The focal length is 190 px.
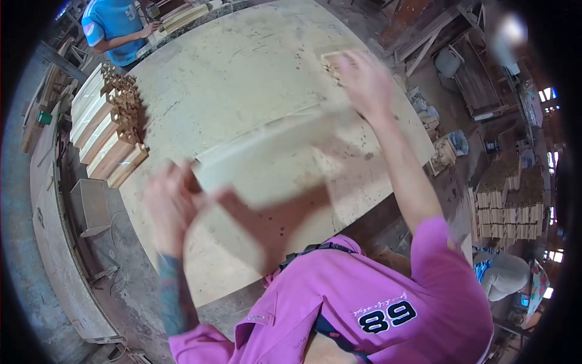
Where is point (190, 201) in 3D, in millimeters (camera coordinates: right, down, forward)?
(-138, 14, 246)

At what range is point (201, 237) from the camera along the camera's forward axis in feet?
1.783

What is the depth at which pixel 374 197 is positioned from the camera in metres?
0.600

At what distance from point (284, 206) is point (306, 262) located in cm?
19.9

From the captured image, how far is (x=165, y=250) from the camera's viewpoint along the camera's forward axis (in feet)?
0.741

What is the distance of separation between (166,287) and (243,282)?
0.362m

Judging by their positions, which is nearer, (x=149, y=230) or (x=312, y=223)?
(x=149, y=230)

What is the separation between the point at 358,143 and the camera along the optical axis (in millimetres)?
600

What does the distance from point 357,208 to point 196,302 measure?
0.664 m

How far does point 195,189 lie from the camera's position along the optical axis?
0.254m

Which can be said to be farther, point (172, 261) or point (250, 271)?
point (250, 271)

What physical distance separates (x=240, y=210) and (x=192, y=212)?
29.8 cm

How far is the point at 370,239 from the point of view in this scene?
4.981 feet

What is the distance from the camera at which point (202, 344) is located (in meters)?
0.215

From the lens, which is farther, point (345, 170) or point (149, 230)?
point (345, 170)

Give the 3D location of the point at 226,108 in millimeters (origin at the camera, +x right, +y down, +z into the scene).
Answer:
(-196, -276, 557)

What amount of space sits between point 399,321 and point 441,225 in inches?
7.06

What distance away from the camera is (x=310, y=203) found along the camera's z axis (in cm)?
57.4

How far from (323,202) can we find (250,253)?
10.93 inches

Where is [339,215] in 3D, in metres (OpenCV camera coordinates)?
(0.174, 0.076, 0.585)

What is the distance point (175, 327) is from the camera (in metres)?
0.224
